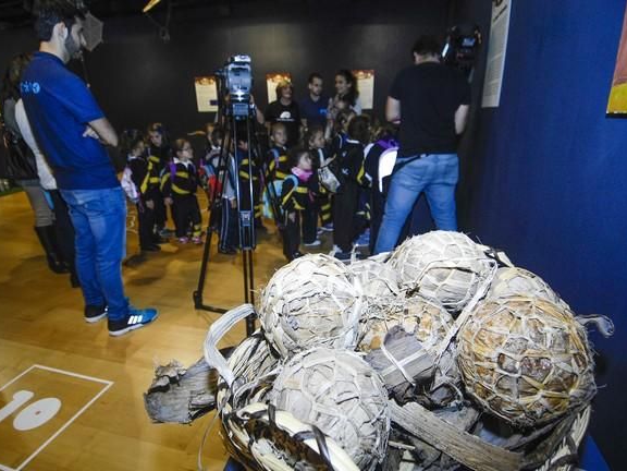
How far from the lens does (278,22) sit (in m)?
5.21

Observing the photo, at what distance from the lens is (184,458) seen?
4.40ft

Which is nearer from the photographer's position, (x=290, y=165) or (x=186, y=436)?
(x=186, y=436)

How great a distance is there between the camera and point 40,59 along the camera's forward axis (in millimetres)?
1567

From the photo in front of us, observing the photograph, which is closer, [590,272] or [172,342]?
[590,272]

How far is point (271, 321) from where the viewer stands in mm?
754

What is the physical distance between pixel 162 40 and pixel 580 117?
20.8 feet

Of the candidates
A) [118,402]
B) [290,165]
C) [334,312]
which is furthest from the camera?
[290,165]

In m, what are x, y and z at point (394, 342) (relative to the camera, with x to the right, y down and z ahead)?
(0.15, 0.20, 0.69)

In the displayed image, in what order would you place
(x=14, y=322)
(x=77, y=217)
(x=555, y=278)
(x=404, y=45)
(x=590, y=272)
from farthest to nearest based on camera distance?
1. (x=404, y=45)
2. (x=14, y=322)
3. (x=77, y=217)
4. (x=555, y=278)
5. (x=590, y=272)

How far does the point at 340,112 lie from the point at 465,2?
1.48m

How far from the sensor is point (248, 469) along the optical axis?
627mm

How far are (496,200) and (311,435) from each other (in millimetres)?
1846

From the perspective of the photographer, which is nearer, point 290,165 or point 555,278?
point 555,278

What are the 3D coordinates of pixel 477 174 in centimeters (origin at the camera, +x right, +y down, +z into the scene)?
(106, -39, 237)

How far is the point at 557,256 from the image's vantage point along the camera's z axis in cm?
130

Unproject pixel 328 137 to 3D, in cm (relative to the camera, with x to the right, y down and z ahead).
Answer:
(16, -104, 386)

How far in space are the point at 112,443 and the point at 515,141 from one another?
2.19 metres

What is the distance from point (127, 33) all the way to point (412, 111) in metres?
5.98

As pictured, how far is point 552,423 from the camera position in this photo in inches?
25.9

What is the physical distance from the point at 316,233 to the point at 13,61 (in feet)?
8.30

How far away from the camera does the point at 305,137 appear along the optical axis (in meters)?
4.08

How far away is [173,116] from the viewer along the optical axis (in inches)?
248
